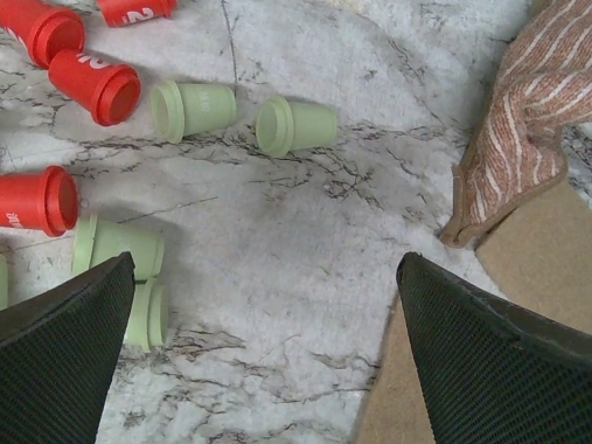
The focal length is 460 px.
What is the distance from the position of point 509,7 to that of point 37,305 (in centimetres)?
41.8

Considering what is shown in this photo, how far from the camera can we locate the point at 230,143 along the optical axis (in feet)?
0.935

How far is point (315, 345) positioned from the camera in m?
0.271

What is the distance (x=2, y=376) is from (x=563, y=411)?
0.290ft

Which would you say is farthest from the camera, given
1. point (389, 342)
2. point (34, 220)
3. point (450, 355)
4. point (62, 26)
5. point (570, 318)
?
point (570, 318)

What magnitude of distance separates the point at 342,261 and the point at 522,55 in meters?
0.188

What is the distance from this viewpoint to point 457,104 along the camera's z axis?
0.343m

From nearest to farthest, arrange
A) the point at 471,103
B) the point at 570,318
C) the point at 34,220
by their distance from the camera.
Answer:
1. the point at 34,220
2. the point at 570,318
3. the point at 471,103

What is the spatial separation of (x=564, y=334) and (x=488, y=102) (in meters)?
0.250

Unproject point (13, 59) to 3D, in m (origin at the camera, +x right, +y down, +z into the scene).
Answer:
(-0.167, -0.096, 0.258)

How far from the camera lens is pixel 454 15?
1.194 ft

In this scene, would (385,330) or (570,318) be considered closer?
(385,330)

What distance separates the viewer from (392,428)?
0.266 meters

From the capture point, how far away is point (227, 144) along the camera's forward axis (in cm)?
28.4

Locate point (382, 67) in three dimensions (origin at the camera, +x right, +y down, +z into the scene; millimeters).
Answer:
(62, -112, 332)

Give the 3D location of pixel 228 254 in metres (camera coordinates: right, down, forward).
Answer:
(-0.040, 0.019, 0.268)

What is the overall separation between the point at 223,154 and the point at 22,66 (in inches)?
5.06

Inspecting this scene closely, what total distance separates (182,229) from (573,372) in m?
0.224

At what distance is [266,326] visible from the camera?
0.265 meters

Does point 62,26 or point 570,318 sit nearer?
point 62,26

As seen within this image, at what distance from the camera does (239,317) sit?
0.262 meters

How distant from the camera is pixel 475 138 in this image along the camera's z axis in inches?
12.51

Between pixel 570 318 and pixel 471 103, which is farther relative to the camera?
pixel 471 103
